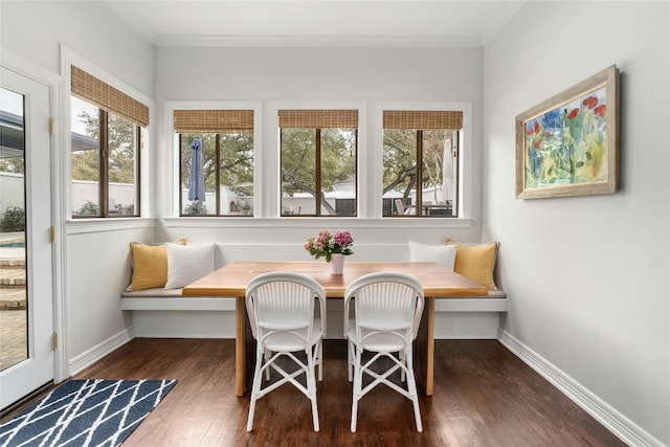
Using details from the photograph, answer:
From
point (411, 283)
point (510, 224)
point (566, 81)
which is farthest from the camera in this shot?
point (510, 224)

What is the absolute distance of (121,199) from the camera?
137 inches

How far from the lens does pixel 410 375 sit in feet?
6.89

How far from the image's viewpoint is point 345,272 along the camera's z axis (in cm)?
274

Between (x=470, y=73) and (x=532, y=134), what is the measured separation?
1291 millimetres

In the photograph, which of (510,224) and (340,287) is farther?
(510,224)

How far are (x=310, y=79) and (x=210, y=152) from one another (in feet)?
4.33

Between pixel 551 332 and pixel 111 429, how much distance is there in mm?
2908

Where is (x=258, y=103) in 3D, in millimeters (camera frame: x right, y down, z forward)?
(-804, -1258, 3832)

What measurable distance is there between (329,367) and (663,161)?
7.94 ft

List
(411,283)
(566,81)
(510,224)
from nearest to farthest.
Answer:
(411,283)
(566,81)
(510,224)

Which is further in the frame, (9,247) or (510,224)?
(510,224)

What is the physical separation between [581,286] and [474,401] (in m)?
1.01

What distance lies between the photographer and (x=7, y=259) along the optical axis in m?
2.18

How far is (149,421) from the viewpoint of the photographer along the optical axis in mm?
2119

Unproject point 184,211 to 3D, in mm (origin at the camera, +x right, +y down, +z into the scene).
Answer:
(-1635, -125, 3992)

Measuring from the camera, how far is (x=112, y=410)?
2.22 metres

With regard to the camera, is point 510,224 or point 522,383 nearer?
point 522,383

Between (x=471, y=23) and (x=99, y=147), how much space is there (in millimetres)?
3583

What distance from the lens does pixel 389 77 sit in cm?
383

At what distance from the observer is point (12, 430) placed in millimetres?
1999

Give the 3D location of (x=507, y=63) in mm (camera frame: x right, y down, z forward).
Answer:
(1561, -1452, 3324)

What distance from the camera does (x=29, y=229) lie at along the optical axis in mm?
2318
